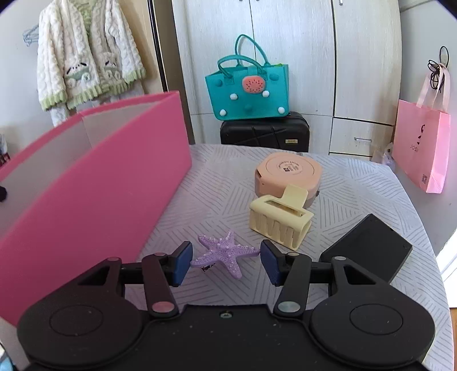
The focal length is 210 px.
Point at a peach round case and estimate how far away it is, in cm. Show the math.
Position in the image: (288, 174)
Opposite edges: (255, 170), (319, 185)
Span in the image = √((319 - 255)² + (185 - 170)²) = 66 px
Real span ≈ 7.3 cm
Depth = focal length × real span / span in the image = 210 × 7.3 / 66 = 23.2 cm
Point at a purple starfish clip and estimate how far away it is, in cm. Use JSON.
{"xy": [226, 254], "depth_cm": 15.8}
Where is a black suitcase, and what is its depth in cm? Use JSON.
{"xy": [264, 133], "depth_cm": 77.6}
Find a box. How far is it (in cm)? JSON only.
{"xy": [100, 185], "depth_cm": 13.6}
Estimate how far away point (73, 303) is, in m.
0.05
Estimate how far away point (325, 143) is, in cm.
96.1
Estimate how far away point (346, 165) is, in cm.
27.4
